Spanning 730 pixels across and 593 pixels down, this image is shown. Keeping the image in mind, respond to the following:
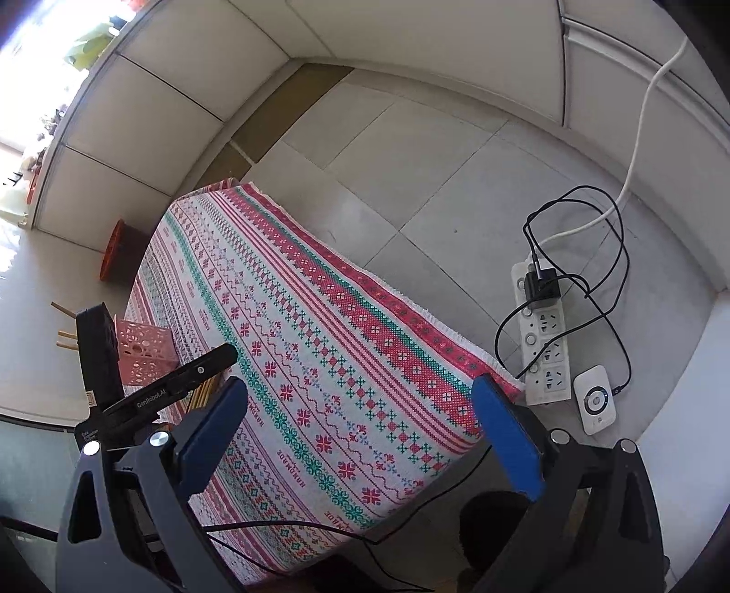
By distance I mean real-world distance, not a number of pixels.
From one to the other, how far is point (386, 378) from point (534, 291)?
226 mm

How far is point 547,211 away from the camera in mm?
377

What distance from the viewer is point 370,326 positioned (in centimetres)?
21.1

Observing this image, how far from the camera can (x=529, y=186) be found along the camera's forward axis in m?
0.40

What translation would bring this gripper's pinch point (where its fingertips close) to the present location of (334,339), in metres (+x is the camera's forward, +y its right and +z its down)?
(0.086, -0.021, -0.008)

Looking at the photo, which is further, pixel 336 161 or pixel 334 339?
pixel 336 161

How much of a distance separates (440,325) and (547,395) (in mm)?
252

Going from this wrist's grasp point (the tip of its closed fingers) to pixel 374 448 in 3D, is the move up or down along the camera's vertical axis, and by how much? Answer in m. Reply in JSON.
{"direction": "down", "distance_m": 0.069}

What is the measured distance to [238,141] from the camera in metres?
0.94

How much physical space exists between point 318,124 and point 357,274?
2.273 feet

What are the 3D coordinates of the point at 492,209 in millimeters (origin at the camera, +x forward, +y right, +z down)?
(429, 228, -158)

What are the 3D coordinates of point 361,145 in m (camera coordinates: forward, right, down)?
(0.608, 0.002, -0.379)

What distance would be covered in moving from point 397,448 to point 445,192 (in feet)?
1.48

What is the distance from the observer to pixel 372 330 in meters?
0.21

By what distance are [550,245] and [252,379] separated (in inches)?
17.74

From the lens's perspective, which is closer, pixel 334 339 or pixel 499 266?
pixel 334 339

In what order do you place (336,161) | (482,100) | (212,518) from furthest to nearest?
1. (336,161)
2. (482,100)
3. (212,518)

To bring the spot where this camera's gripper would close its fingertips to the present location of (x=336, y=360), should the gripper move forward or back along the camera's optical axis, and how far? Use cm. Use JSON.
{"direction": "forward", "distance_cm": 8.2}

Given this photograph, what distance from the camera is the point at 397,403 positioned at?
7.12 inches

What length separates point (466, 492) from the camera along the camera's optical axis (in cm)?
35.3

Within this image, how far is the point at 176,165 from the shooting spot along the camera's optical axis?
0.90 m

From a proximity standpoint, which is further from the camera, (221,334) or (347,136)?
(347,136)

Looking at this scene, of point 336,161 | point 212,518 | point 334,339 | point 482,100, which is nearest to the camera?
point 334,339

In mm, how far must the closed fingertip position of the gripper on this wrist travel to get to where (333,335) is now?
90

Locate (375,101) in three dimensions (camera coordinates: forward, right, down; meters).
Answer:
(0.627, 0.042, -0.545)

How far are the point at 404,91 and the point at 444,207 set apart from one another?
408 mm

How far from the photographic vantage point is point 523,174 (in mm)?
411
